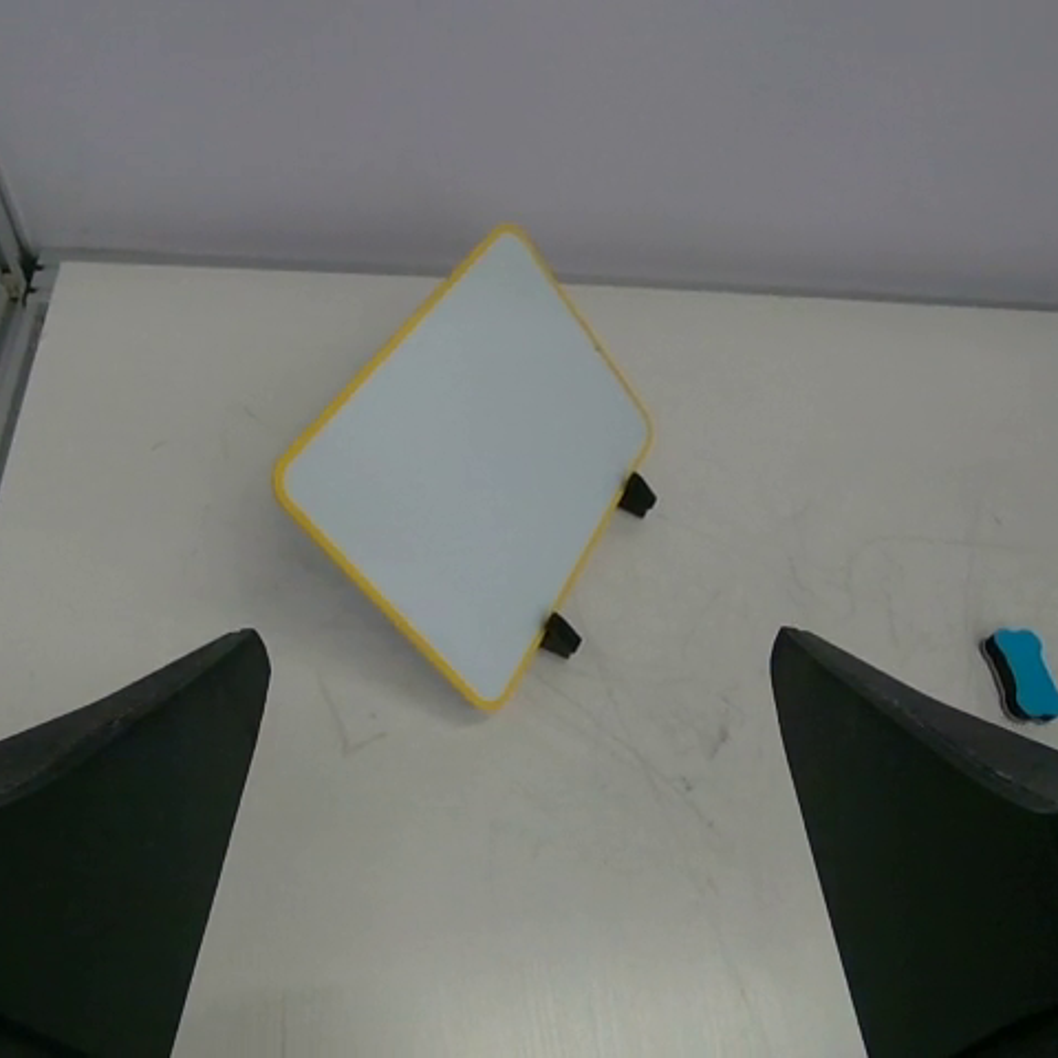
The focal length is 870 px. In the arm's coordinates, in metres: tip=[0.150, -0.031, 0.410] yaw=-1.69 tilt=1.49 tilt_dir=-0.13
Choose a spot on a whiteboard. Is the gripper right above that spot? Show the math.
Whiteboard: pixel (461, 479)
Going straight down, the gripper lands at: (424, 980)
Error right in the picture ≈ 0.001 m
Error up in the picture ≈ 0.284 m
Picture right, in the arm's axes = (cos(yaw), sin(yaw)) = (cos(-1.69), sin(-1.69)) = (-0.119, -0.993)
Picture up, in the arm's axes = (-sin(yaw), cos(yaw)) = (0.993, -0.119)
Move = error right × picture right + error up × picture up = 0.001 × (-0.119, -0.993) + 0.284 × (0.993, -0.119) = (0.282, -0.035) m
Target = tip + move = (0.150, -0.031) + (0.282, -0.035) = (0.432, -0.066) m
Length of the move = √(0.282² + (-0.035)²) = 0.284 m
Lined up (within 0.02 m)? 0.284 ≥ 0.02, so no
